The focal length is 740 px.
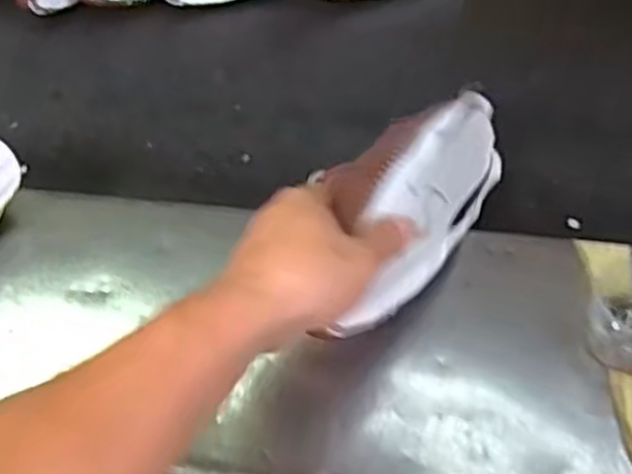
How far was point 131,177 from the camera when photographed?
2.181ft

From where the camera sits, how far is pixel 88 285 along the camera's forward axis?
1.730 ft

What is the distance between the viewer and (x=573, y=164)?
72.3 cm

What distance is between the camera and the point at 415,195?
481mm

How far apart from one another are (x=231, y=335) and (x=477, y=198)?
0.279 m

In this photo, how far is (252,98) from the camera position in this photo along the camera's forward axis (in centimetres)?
75.9

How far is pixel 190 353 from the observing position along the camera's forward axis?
340 mm

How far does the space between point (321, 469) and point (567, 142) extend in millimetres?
435

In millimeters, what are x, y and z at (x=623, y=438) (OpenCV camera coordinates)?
(179, 118, 482)

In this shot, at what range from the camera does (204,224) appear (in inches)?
23.51

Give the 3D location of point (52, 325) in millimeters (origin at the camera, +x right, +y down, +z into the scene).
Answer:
(-188, 64, 507)

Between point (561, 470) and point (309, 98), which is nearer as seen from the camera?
point (561, 470)

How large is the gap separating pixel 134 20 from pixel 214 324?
0.617 meters

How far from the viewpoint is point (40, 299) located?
51.8cm

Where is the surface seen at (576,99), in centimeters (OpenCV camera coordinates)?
(25.1, -13.6, 76.9)

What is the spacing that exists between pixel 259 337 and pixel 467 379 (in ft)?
0.605

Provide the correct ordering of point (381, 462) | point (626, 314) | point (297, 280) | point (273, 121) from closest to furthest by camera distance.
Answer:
point (297, 280)
point (381, 462)
point (626, 314)
point (273, 121)

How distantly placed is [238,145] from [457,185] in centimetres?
24.2

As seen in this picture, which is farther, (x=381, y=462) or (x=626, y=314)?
(x=626, y=314)

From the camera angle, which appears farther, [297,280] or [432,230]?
[432,230]

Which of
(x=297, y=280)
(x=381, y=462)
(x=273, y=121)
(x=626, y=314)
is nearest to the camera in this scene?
(x=297, y=280)

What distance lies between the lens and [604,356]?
0.505 m

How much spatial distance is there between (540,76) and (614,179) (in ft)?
0.481
